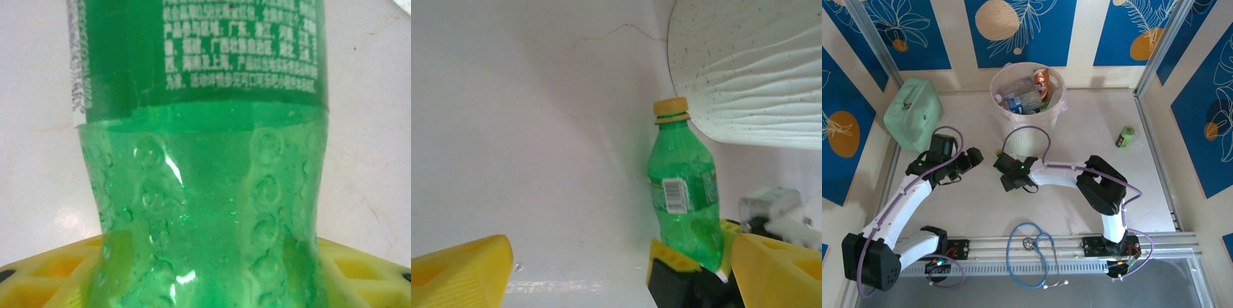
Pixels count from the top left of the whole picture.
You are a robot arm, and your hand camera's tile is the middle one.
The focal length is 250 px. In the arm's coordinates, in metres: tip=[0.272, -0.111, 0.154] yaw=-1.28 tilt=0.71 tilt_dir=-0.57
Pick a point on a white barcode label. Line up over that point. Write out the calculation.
White barcode label: pixel (684, 192)
Where the gripper would land: (531, 195)
Offset right in the picture ~ 0.109 m
Offset up in the picture ~ 0.000 m
Picture right, in the arm's axes = (cos(yaw), sin(yaw)) = (cos(-1.28), sin(-1.28)) = (0.287, -0.958)
Picture up, in the arm's axes = (-sin(yaw), cos(yaw)) = (0.958, 0.287)
Move = offset right * picture right + offset up * picture up = 0.109 * (0.287, -0.958) + 0.000 * (0.958, 0.287) = (0.031, -0.104) m
Goal = tip + move = (0.272, -0.111) + (0.031, -0.104) = (0.303, -0.215) m
Distance to move = sqrt(0.031**2 + (-0.104)**2) = 0.109 m
Lined up to begin with (within 0.02 m)? 0.109 >= 0.02, so no
